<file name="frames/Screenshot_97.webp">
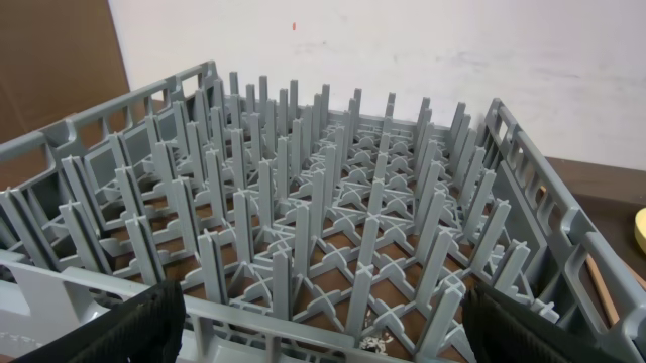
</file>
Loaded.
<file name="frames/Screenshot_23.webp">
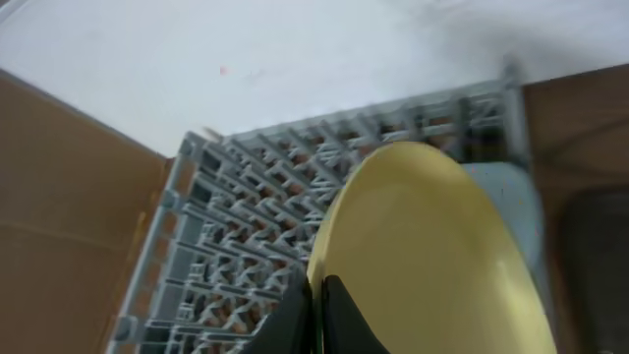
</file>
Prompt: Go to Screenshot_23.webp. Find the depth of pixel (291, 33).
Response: 37 cm, roughly.

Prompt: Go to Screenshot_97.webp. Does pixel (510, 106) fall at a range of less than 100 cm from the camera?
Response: Yes

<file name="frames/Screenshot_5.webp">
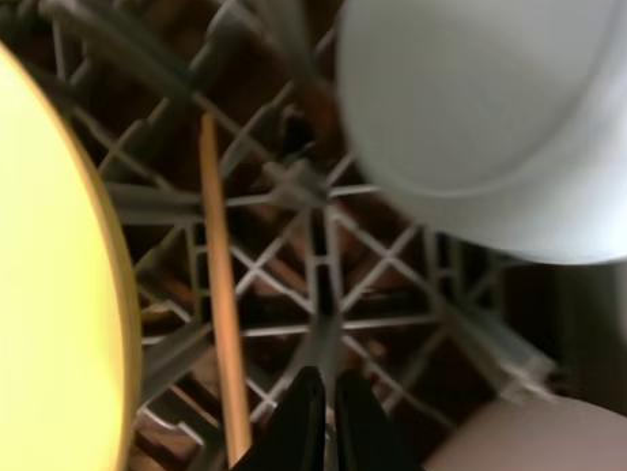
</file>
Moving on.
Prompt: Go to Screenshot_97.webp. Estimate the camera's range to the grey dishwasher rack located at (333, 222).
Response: Its depth is about 37 cm.

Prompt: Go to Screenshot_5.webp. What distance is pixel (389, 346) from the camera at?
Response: 19 cm, roughly.

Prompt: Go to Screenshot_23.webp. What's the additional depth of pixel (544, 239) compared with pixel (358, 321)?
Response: By about 25 cm.

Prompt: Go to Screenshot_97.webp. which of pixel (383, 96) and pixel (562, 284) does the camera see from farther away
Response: Pixel (383, 96) is the more distant one.

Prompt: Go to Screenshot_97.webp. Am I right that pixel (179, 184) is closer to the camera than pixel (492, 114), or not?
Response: Yes

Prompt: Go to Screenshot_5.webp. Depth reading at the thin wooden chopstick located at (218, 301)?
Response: The camera is 19 cm from the thin wooden chopstick located at (218, 301).

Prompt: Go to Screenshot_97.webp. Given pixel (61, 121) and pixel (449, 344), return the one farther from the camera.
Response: Farther: pixel (61, 121)

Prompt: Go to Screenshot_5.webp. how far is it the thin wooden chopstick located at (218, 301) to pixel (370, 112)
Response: I'd say 10 cm.

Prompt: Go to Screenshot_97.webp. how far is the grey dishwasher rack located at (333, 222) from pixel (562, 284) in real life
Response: Best guess: 21 cm.

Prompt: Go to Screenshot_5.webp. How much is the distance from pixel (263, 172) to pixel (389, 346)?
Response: It's about 9 cm.

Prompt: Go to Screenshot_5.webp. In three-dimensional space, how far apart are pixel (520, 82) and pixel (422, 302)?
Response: 11 cm

